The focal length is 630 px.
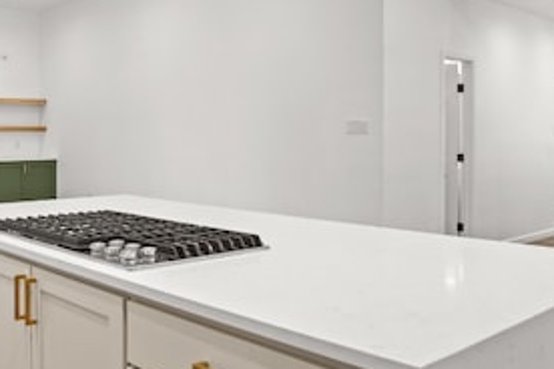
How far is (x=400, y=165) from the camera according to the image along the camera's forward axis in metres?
5.75

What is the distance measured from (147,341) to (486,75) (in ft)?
21.3

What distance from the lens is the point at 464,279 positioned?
1.59 m

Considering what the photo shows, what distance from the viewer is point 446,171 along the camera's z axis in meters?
7.25

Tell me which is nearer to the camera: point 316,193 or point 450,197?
point 316,193

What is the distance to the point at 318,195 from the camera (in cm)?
604

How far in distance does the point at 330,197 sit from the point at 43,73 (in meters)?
5.78

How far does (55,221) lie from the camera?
2.14m

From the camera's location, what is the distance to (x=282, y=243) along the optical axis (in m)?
2.01

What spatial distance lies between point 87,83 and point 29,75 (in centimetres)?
152

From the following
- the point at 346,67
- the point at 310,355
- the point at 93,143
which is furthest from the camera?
the point at 93,143

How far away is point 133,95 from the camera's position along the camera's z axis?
787cm

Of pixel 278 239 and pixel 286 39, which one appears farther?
pixel 286 39

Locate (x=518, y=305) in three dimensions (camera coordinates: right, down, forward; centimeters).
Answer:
(44, 23, 137)

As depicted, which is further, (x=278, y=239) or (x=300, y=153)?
(x=300, y=153)

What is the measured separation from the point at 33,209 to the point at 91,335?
117 cm

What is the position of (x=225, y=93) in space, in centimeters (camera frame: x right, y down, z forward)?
(-55, -97, 670)

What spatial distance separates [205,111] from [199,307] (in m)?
5.80

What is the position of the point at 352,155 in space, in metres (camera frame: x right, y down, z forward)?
(0.61, -0.26, 5.77)

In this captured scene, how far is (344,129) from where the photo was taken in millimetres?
5813

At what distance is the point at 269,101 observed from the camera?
249 inches

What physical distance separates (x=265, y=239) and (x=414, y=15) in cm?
433

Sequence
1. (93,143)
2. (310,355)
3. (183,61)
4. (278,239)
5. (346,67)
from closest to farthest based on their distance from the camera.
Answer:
1. (310,355)
2. (278,239)
3. (346,67)
4. (183,61)
5. (93,143)
